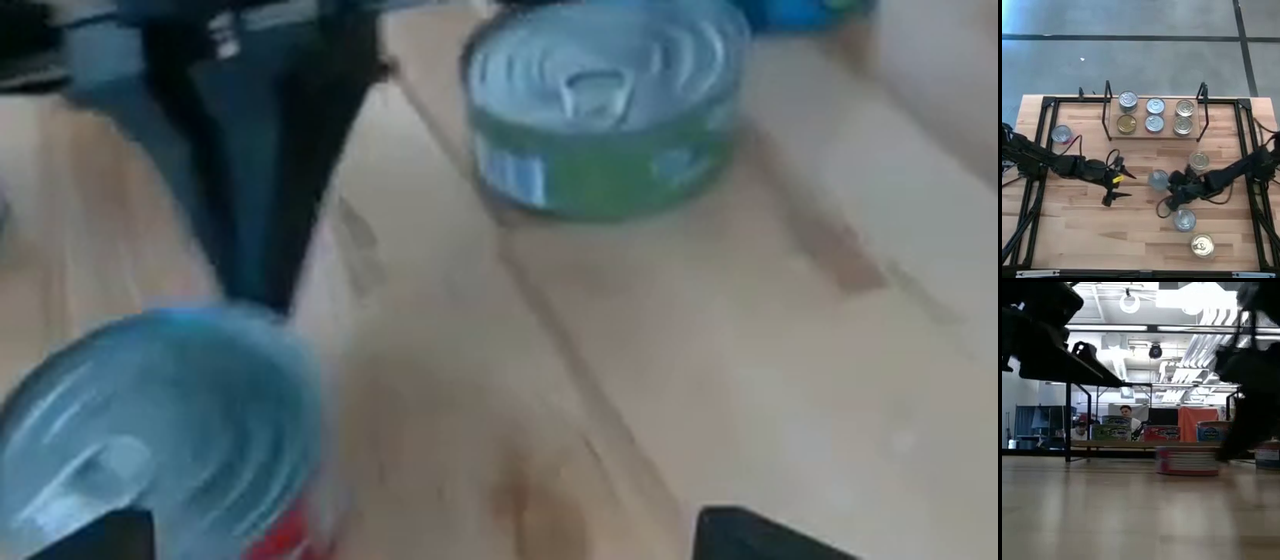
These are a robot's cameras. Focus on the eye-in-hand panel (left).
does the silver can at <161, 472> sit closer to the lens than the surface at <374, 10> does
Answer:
Yes
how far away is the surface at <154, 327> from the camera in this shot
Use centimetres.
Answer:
It's 23.2 cm away.
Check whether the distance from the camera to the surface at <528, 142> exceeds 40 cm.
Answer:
No
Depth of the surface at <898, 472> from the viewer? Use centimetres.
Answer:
Approximately 23.6 cm.
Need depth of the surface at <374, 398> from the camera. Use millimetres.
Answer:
Roughly 266 mm.
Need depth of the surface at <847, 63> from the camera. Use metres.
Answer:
That's 0.356 m.
